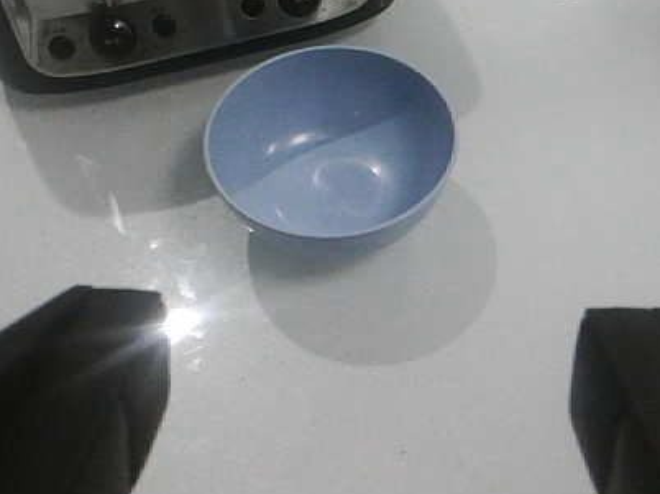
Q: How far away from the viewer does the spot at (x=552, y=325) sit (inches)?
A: About 16.3 in.
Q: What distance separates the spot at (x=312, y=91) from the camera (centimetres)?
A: About 46.9 cm.
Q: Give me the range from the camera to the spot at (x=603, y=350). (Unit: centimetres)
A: About 9.8 cm.
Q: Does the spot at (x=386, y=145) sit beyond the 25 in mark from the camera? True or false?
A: False.
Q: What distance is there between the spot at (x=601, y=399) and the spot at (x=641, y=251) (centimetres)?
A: About 36.1 cm.
